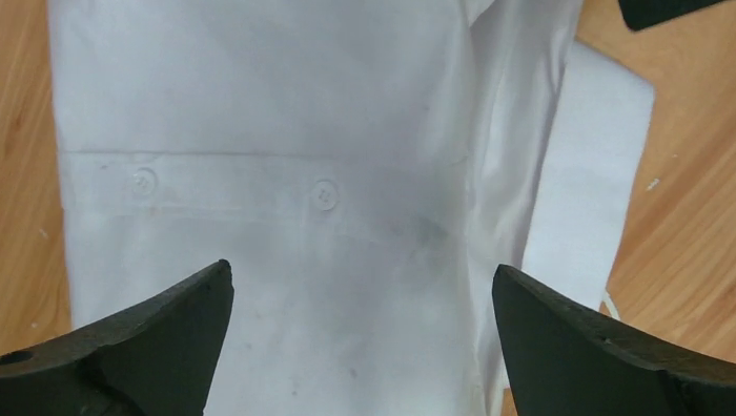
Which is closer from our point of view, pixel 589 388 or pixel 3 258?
pixel 589 388

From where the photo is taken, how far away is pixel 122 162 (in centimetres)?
20.0

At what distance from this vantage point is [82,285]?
0.717 feet

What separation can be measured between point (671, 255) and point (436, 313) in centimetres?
13.9

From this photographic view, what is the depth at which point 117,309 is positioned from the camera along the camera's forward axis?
0.709 feet

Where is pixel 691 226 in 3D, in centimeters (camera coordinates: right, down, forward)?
(16.3, 0.9, 22.7)

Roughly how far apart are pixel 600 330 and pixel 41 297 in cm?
31.0

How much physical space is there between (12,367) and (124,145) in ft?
0.494

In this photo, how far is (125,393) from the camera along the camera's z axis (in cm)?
8.1

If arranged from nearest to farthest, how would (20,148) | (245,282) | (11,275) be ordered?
(245,282) < (20,148) < (11,275)

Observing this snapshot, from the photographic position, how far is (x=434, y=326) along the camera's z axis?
18.3 cm

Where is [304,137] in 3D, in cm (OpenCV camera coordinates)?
(-2.5, -2.7, 17.7)

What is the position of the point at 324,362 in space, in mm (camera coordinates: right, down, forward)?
(-19, 67, 194)

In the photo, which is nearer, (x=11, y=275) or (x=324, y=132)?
(x=324, y=132)

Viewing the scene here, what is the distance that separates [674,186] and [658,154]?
0.060ft

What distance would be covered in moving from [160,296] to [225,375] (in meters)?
0.114

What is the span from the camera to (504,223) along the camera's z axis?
0.226 metres

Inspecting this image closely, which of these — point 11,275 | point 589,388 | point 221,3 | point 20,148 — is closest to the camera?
point 589,388

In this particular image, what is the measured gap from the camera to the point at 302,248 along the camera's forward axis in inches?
7.34

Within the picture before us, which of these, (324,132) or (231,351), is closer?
(324,132)

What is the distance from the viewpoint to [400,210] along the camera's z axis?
0.569 feet

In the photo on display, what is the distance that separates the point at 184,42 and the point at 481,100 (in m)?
0.128

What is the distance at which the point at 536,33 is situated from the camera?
0.651 feet
